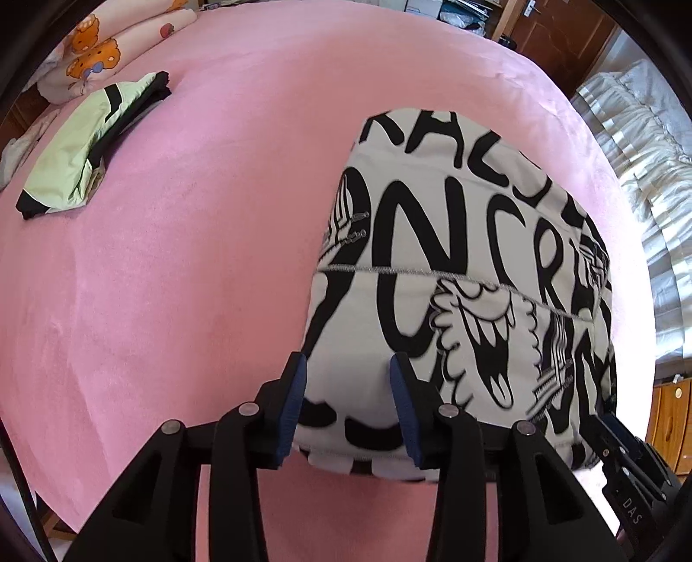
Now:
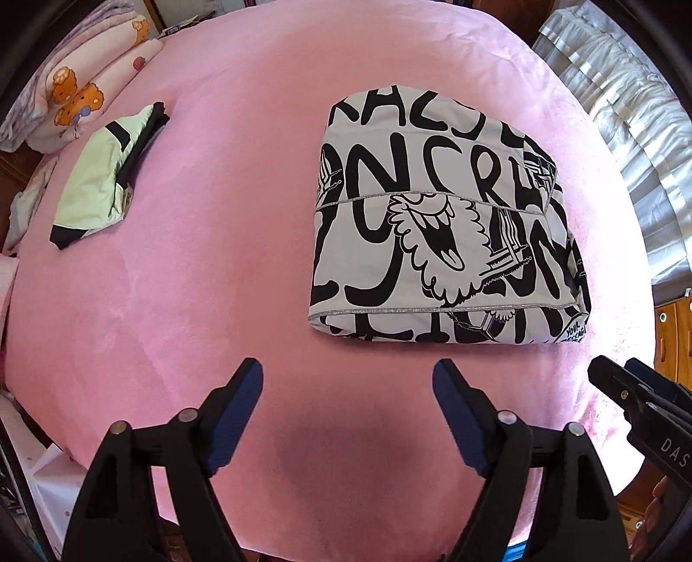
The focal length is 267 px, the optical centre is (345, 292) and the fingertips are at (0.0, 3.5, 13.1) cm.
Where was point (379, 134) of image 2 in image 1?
[429, 173]
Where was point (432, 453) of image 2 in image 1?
out of view
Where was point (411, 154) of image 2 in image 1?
[471, 215]
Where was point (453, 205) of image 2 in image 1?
[515, 309]
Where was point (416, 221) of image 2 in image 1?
[467, 330]
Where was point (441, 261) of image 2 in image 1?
[489, 395]
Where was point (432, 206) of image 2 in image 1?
[491, 307]
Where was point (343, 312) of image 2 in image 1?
[336, 454]
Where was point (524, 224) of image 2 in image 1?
[574, 334]
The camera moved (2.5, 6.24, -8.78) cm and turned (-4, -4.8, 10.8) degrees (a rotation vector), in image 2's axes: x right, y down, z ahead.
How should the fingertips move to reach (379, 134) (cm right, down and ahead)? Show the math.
Match in image 1: (429, 173)
Lens distortion: large, but it has little effect on this depth
Without the rotation = (429, 173) rotated by (4, 4.8, -10.8) degrees = (430, 129)
Parallax in x = 430 - 379 = 51 px
Pixels from centre = 430 - 345 = 85 px
Depth = (focal length × move right - pixels from centre × move ahead) / parallax = (267 × 2.5 - 85 × (-8.78)) / 51 = (667.5 - (-746.3)) / 51 = 1413.8 / 51 = 27.7 cm
Right of the camera ≈ 4.0 cm
Down from the camera ≈ -19.0 cm
From the fingertips = (right, down, depth) - fingertips = (4.0, -19.0, 27.7) - (0.0, 3.5, 13.1) = (4.0, -22.5, 14.6) cm
Between the fingers? no
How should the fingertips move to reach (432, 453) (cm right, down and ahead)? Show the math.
Match in image 1: out of view, so can't triangulate
Depth by eye ≈ 24.9 cm
Right of the camera ≈ 9.8 cm
Down from the camera ≈ 18.2 cm
From the fingertips = (right, down, depth) - fingertips = (9.8, 18.2, 24.9) - (0.0, 3.5, 13.1) = (9.8, 14.7, 11.8) cm
Between the fingers? no
